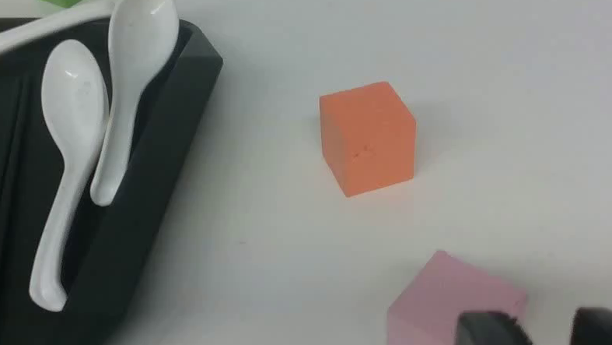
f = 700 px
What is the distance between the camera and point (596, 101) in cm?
38.1cm
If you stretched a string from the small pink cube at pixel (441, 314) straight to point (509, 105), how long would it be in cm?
17.1cm
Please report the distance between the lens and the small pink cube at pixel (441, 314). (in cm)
24.8cm
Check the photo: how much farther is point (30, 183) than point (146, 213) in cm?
6.0cm
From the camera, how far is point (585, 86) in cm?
39.1cm
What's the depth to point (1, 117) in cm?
40.4cm
